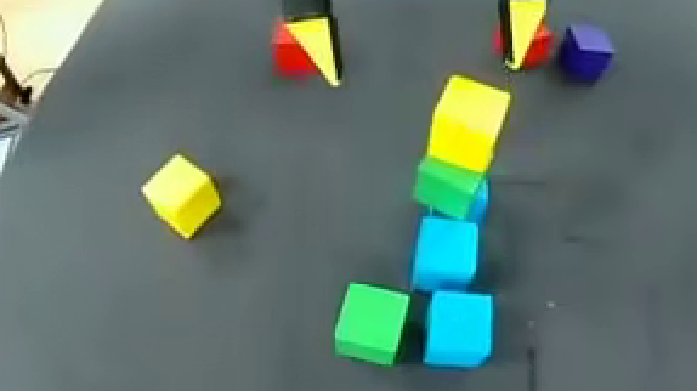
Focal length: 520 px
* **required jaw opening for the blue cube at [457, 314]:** 1.2 in
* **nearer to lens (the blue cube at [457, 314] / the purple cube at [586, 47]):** The blue cube
